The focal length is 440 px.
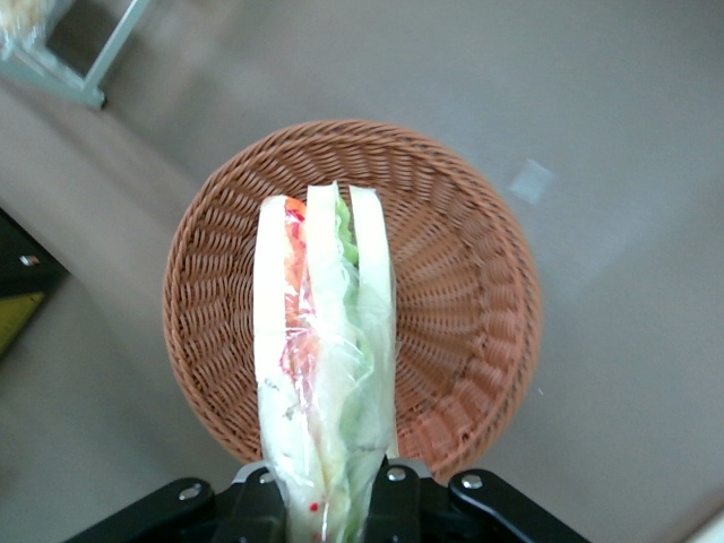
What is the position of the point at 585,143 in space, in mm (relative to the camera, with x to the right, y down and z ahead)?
(178, -109, 353)

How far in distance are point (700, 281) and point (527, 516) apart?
1.149 ft

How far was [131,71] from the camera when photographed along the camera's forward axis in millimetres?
397

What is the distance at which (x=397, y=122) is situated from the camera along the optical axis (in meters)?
0.37

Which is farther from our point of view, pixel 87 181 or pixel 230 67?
pixel 87 181

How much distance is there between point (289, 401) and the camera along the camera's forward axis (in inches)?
4.99

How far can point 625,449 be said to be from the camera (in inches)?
14.64

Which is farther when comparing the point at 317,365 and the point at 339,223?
the point at 339,223

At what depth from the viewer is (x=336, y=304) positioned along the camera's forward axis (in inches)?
5.50

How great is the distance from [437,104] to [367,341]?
0.29 meters

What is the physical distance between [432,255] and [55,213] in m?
0.36

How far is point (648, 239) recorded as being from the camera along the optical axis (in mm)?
353

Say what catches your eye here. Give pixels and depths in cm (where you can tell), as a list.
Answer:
- clear-wrapped sandwich (322, 363)
- reddish-brown wicker basket (464, 283): 36.3 cm

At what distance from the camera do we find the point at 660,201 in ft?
1.15

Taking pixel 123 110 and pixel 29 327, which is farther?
pixel 29 327

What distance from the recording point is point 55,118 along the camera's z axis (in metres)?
0.41

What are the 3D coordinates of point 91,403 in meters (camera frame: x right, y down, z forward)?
(-0.275, 0.125, 0.437)

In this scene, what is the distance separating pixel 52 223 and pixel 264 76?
25.1 cm
